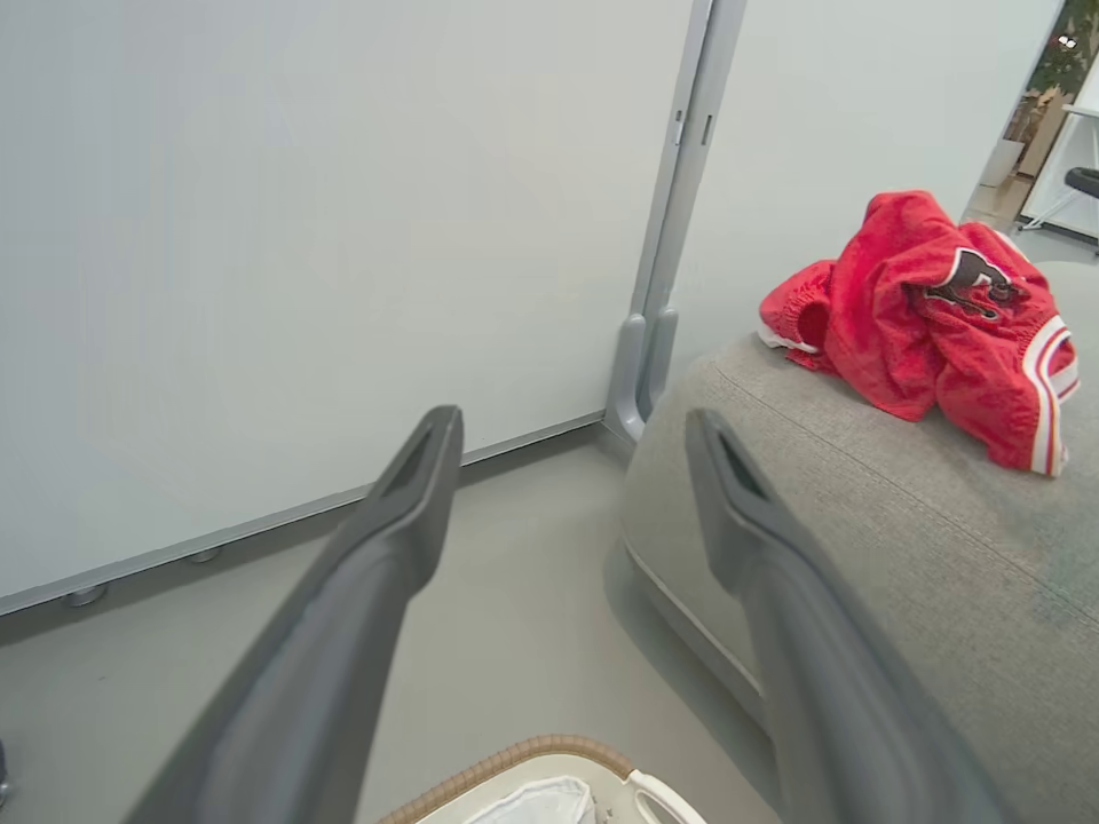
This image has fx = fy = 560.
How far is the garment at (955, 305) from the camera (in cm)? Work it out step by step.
Actual span ~ 15.0 cm
Opposite edges: (896, 414), (996, 232)
Apparent span = sqrt((996 - 896)**2 + (414 - 232)**2) = 208 px
Depth = focal length * actual span / apparent span = 560 * 15.0 / 208 = 40.4 cm
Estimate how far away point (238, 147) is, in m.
0.42
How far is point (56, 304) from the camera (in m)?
0.40
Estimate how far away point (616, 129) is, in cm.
62.9
